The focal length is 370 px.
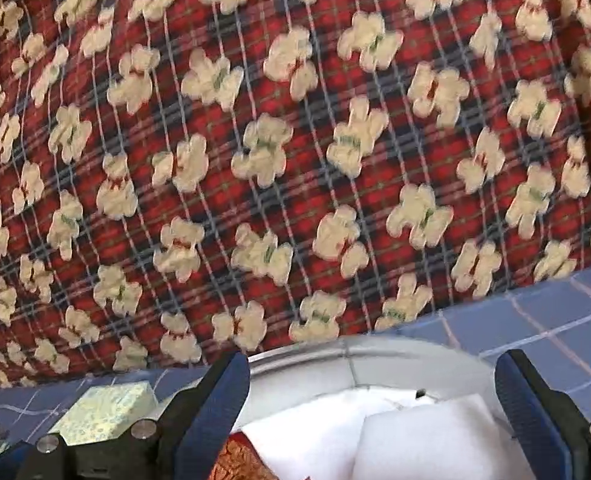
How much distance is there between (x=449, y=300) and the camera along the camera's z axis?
1.367ft

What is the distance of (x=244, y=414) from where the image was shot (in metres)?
0.295

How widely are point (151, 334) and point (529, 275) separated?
494mm

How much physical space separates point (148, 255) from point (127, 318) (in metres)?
0.097

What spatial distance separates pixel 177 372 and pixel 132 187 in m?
0.239

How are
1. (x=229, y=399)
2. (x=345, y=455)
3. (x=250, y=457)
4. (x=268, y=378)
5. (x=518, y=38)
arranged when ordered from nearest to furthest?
(x=229, y=399)
(x=250, y=457)
(x=345, y=455)
(x=268, y=378)
(x=518, y=38)

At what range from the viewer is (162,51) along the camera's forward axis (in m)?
0.366

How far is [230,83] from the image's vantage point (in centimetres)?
38.2

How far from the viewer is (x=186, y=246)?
1.385ft

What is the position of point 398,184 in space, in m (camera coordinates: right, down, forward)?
(0.112, -0.062, 0.396)

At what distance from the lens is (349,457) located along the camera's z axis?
0.745ft

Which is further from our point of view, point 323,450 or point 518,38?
point 518,38

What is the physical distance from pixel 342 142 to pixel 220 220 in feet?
0.524

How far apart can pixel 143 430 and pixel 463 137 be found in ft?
1.316

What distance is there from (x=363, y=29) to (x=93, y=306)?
0.476 meters

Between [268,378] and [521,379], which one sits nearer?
[521,379]

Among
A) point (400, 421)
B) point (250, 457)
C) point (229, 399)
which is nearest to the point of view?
point (229, 399)

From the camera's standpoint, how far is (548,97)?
35.3cm

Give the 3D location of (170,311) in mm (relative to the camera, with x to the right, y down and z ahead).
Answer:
(-159, 86, 443)

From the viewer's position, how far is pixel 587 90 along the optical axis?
0.326 metres

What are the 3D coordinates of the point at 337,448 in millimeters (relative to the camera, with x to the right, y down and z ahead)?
(25, 152, 241)

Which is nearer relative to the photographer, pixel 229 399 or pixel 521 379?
pixel 521 379

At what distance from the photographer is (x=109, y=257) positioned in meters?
0.426
